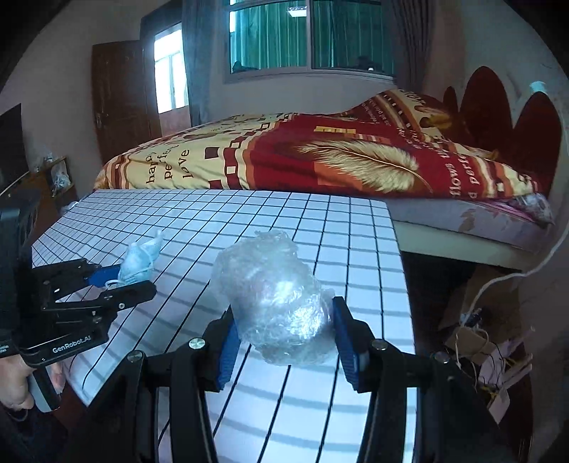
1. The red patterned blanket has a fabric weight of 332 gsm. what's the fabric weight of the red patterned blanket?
332 gsm
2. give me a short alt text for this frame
Two black grippers handle crumpled see-through material over a white gridded surface in a bedroom.
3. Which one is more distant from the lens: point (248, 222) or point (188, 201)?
Point (188, 201)
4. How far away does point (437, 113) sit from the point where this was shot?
850 mm
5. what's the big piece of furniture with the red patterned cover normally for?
It's for sleeping or resting on.
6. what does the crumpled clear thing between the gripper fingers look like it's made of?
thin plastic film
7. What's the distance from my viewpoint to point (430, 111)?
869 mm
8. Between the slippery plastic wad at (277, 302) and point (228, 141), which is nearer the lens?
The slippery plastic wad at (277, 302)
